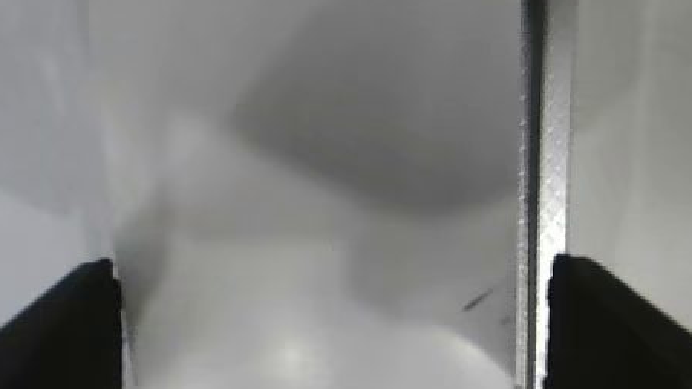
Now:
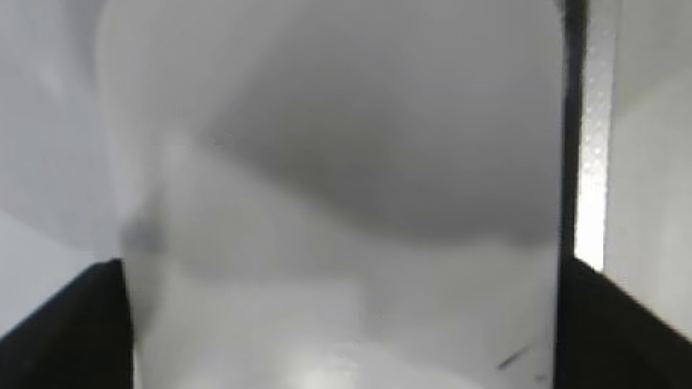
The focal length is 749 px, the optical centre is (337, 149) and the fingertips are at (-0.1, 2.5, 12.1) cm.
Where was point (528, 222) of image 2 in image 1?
[490, 176]
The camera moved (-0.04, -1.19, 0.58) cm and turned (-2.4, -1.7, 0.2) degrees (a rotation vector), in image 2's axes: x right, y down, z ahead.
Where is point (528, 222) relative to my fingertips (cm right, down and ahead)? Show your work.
Same point in image 1: (490, 176)
Lens distortion: small
Without the rotation = (490, 176) rotated by (2.4, 1.7, -0.2) degrees = (513, 144)
Disparity in y = 144 − 222 = -78 px
Pixels from centre = 144 − 149 = -5 px
Depth = (focal length × move down − pixels from centre × move ahead) ÷ disparity = (749 × (-1.19) − (-5) × 0.58) ÷ (-78) = (-891.31 − (-2.9)) ÷ (-78) = -888.41 ÷ (-78) = 11.4 cm
Right of the camera = (x − centre x) × depth ÷ focal length = (528 − 337) × 11.4 ÷ 749 = 2.9 cm
Down from the camera = (y − centre y) × depth ÷ focal length = (222 − 149) × 11.4 ÷ 749 = 1.1 cm
From the fingertips = (right, down, depth) − fingertips = (2.9, 1.1, 11.4) − (-0.1, 2.5, 12.1) = (3.0, -1.4, -0.7) cm
Between the fingers? maybe
